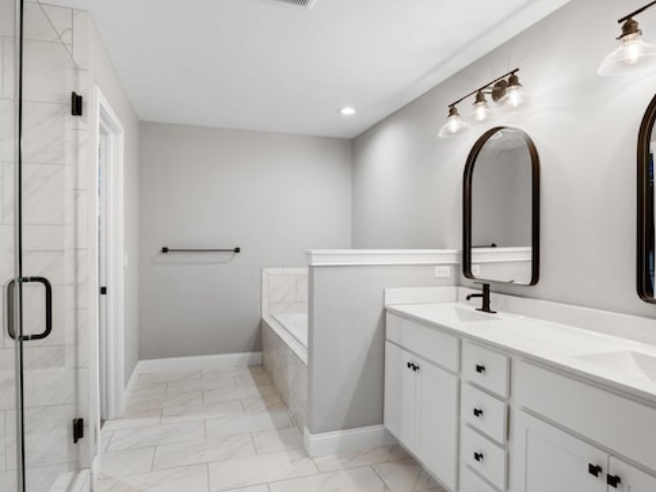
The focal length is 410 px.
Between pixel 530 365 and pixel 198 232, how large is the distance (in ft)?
10.8

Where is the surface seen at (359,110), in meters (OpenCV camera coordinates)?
(0.27, -1.16, 3.50)

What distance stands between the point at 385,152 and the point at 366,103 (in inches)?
20.9

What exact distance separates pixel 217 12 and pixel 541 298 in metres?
2.16

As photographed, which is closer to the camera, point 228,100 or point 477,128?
point 477,128

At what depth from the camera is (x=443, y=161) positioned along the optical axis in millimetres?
2856

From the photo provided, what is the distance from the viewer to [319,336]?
238 centimetres

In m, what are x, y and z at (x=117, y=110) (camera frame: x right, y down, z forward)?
(-1.45, -0.93, 2.73)

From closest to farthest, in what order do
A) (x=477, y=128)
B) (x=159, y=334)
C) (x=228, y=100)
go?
1. (x=477, y=128)
2. (x=228, y=100)
3. (x=159, y=334)

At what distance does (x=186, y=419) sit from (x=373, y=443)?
52.2 inches

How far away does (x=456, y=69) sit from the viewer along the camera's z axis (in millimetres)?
2665

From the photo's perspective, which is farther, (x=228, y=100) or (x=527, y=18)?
(x=228, y=100)

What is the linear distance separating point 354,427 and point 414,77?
2.33 meters

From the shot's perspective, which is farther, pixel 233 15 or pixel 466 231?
pixel 466 231

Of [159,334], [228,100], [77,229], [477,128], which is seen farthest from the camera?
[159,334]

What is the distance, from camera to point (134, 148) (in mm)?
3520

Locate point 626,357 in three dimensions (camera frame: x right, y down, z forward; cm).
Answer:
(108, 40, 150)

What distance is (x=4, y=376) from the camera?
4.77 feet

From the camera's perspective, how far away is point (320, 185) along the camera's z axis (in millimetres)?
4377

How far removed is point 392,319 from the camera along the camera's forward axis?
2404 millimetres

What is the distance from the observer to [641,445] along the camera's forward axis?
1.08 meters

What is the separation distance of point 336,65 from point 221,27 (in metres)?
0.78

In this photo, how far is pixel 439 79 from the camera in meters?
2.82
